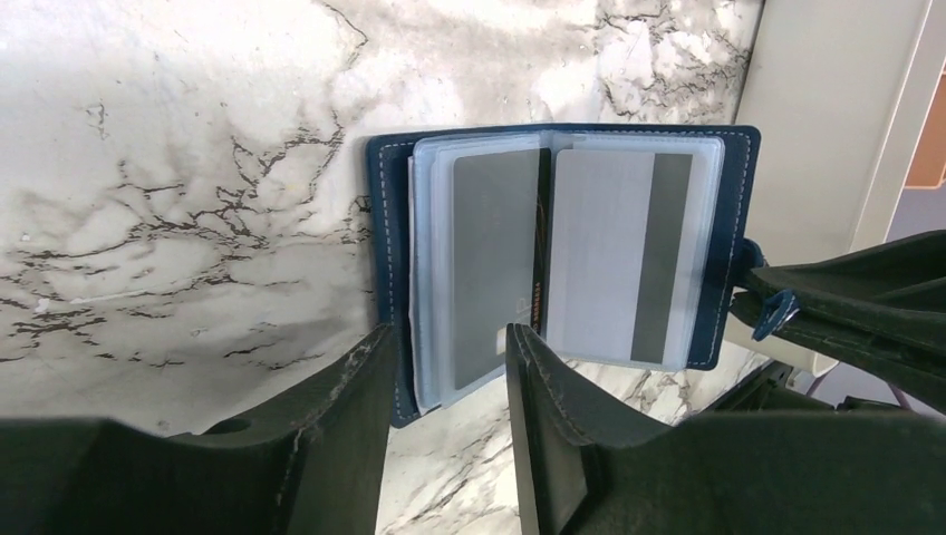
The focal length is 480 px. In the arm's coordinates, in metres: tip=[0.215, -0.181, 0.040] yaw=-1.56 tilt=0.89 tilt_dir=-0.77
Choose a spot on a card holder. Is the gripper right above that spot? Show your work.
Card holder: pixel (721, 201)
Going straight down, the gripper lands at: (421, 318)
Offset right in the image: about 0.097 m
Offset up in the image: about 0.036 m
Image right, in the arm's axes = (cos(yaw), sin(yaw)) = (cos(-1.56), sin(-1.56)) = (0.011, -1.000)
Image up, in the arm's axes = (-sin(yaw), cos(yaw)) = (1.000, 0.011)
Move = offset right * image right + offset up * image up = 0.097 * (0.011, -1.000) + 0.036 * (1.000, 0.011) = (0.037, -0.097) m
Goal = tip + move = (0.215, -0.181) + (0.037, -0.097) = (0.252, -0.278) m
Length of the move = sqrt(0.037^2 + (-0.097)^2) = 0.104 m
Lined up (within 0.02 m)? 0.104 >= 0.02, so no
